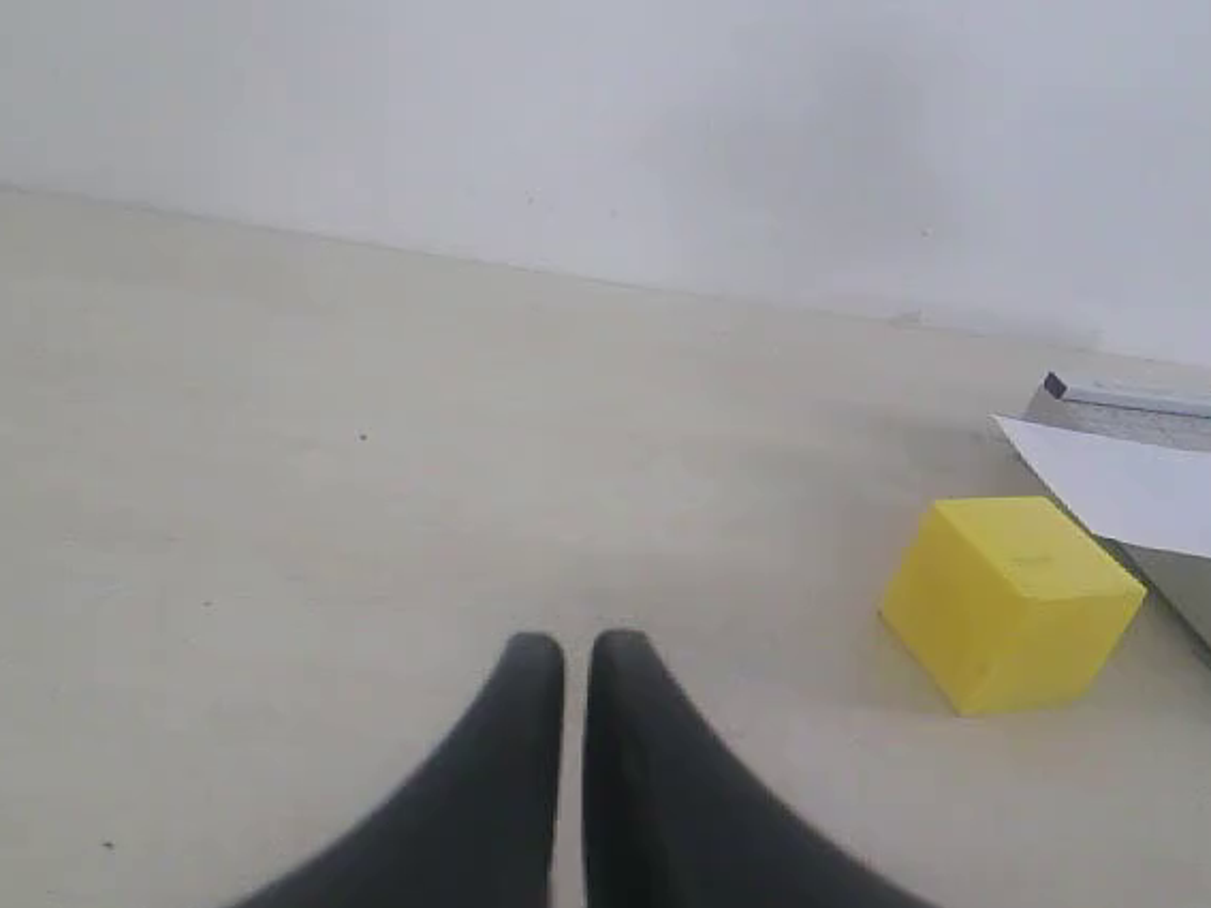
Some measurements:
Operator: the yellow cube at (1004, 599), width
In cm, please. Tell me briefly.
Robot: That'd be about 9.1 cm.
